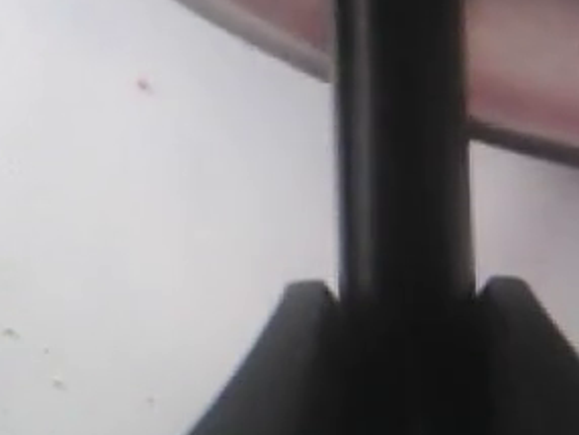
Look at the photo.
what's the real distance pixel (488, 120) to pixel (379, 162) 2.6 cm.
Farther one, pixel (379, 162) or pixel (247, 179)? Pixel (247, 179).
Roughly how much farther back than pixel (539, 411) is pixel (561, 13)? 2.8 cm.
